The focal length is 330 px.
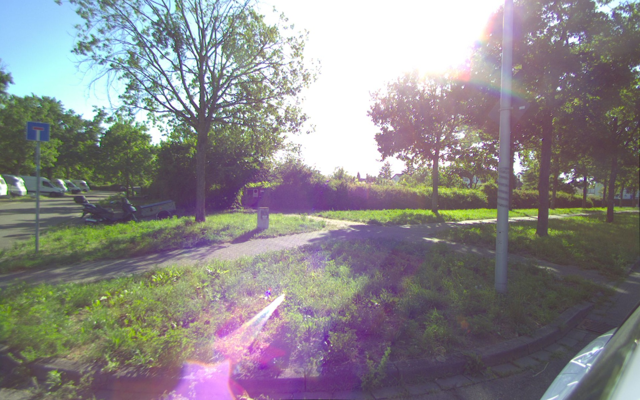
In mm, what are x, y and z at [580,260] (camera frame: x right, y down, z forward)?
(6079, 1417, 7610)

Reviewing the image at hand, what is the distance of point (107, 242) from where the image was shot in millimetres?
8485

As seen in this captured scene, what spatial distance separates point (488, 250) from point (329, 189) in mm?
17113

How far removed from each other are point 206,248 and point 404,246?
480 cm

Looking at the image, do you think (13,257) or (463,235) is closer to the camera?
(13,257)

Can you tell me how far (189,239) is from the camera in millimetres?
8586

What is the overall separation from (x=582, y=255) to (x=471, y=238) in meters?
2.67

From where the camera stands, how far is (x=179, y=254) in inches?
297

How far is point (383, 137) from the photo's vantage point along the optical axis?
1946cm

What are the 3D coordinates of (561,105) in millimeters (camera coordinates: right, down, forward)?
(8425, -3008, 11365)

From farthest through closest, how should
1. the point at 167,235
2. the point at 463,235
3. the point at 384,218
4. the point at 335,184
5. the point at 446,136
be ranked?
the point at 335,184 > the point at 446,136 > the point at 384,218 > the point at 463,235 > the point at 167,235

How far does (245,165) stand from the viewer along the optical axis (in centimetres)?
2154

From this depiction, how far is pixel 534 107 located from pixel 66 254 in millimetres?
13968

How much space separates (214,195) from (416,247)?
16.3m

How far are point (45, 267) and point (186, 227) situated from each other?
11.8ft

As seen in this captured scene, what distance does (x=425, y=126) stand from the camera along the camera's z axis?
73.7ft

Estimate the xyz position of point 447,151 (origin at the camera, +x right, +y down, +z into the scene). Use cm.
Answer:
(841, -272, 2108)

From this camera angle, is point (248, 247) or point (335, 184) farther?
point (335, 184)

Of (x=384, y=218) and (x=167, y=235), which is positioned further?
(x=384, y=218)

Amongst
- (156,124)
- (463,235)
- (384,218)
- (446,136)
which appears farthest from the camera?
(446,136)

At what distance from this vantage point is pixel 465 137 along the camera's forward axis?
21.4 m

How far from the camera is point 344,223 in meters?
13.5

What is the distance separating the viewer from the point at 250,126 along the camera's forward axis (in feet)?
44.2
